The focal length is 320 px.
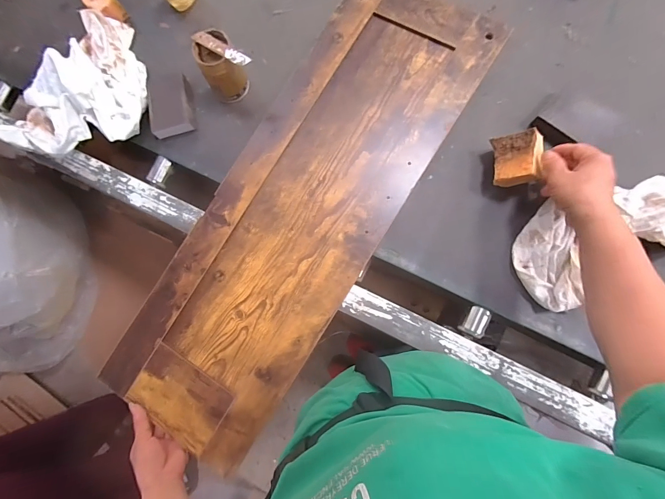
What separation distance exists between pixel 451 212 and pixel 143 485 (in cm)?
58.3

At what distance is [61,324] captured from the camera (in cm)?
119.6

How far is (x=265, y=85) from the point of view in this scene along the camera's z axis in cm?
56.7

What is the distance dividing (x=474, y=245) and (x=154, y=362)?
535 mm

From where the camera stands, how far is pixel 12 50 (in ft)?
1.95

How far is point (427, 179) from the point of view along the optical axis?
535 millimetres

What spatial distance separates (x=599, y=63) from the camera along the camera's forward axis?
0.54 metres

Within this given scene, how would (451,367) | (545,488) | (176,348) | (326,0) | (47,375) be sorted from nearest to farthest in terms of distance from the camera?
(545,488) → (451,367) → (176,348) → (326,0) → (47,375)

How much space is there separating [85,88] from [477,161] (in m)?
0.64

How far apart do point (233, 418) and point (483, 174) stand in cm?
54.3

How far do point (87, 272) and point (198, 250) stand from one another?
1.08 meters

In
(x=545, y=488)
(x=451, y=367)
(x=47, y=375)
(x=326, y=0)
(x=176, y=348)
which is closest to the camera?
(x=545, y=488)

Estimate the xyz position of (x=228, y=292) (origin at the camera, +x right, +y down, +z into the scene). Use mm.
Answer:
(-170, 70, 514)

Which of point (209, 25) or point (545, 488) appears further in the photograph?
point (209, 25)

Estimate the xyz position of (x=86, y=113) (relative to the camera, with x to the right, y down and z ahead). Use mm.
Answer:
(-409, -225, 524)

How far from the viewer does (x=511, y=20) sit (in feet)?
1.85

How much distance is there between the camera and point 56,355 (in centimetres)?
120.7

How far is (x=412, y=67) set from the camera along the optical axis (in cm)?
55.4

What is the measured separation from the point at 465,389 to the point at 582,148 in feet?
1.11

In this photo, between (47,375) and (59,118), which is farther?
(47,375)

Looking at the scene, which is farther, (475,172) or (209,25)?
(209,25)

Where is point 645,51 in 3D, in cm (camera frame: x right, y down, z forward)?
(46.4, -29.4, 52.9)

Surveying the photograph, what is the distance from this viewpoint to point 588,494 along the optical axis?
0.17 m
